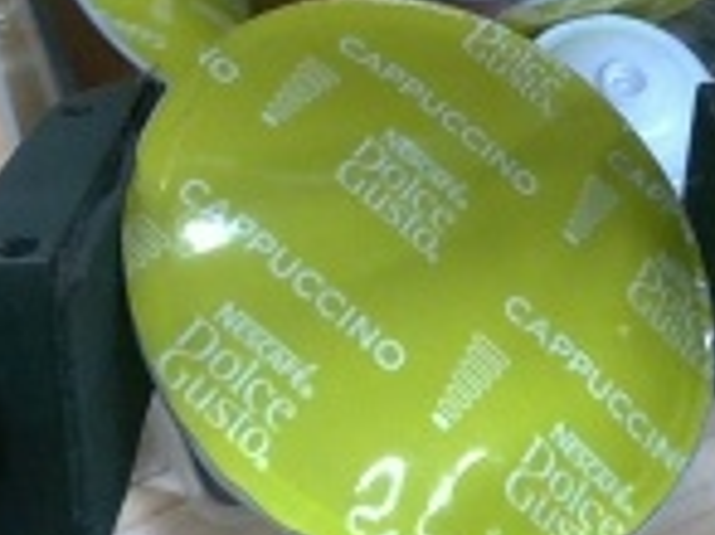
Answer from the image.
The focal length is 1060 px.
I'd like the distance from the camera to the green-lidded cappuccino capsule @ [415, 284]. [mm] Answer in a sentence.
The camera is 75mm from the green-lidded cappuccino capsule @ [415, 284].
i need the depth for the surface at [119, 381]
[mm] Tell me briefly.
Around 78mm.
What depth does the camera see the surface at [459, 401] at (mm)? Tell me briefly.
74mm or so.
The surface at [231, 522] is how far from the camera (mm)? Tell me briefly.
207mm, roughly.
How far away does the surface at [279, 158] sit from the point where this was shot (mm)? Tell me briefly.
Roughly 76mm.
Give me the direct distance from the green-lidded cappuccino capsule @ [415, 284] to the surface at [231, 522]. [mm] Answer in a sentence.
That's roughly 143mm.
distance camera the surface at [60, 128]
[mm] Tell me briefly.
Looks like 84mm.
The surface at [372, 362] — depth (mm)? Tell me briefly.
Approximately 73mm.
